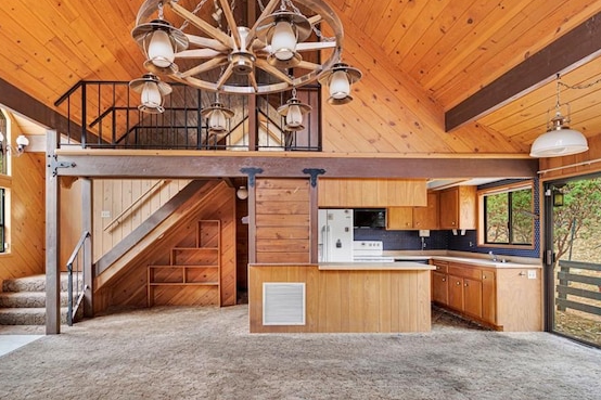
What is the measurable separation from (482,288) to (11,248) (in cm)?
718

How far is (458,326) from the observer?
4.92 metres

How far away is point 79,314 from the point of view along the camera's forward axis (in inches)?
213

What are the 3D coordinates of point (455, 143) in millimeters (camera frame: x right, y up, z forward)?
(2104, 769, 4885)

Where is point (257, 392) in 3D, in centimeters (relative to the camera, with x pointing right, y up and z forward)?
(-35, -159, 297)

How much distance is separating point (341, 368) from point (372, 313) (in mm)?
1342

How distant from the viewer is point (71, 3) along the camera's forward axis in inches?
146

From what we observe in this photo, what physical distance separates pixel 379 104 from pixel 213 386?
3863mm

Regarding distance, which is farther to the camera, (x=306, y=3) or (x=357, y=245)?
(x=357, y=245)

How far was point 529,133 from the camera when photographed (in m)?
4.57

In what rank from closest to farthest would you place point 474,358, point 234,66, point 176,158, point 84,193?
point 234,66 → point 474,358 → point 176,158 → point 84,193

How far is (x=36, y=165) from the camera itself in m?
6.47

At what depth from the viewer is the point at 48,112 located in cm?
457

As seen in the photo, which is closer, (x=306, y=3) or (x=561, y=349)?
(x=306, y=3)

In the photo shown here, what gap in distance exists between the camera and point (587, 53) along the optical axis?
2655 millimetres

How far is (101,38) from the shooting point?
445 centimetres

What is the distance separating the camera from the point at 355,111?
4868 millimetres

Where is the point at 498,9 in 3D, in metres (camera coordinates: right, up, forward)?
(1.80, 1.73, 3.25)

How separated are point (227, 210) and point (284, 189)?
2150 millimetres

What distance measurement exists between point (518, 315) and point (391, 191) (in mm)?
2308

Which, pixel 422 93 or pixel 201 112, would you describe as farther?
pixel 422 93

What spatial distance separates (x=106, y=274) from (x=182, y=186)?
180cm

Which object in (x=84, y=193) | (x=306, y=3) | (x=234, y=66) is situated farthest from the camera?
(x=84, y=193)
